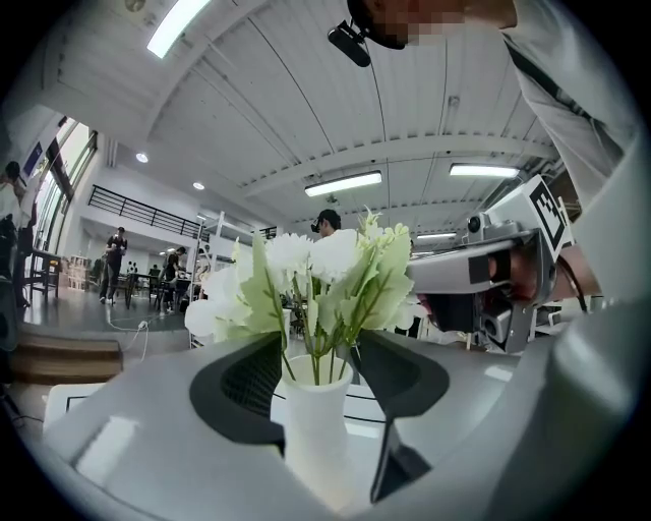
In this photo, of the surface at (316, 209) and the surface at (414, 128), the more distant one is the surface at (316, 209).
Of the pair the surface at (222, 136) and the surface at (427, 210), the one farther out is the surface at (427, 210).
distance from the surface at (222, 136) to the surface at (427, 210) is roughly 4.37 m
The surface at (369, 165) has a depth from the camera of 2.19 m.
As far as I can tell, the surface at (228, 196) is 2.49 m from the camera.
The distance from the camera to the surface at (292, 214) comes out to 3.91 m.
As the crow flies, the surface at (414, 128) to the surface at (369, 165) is 0.88 m.
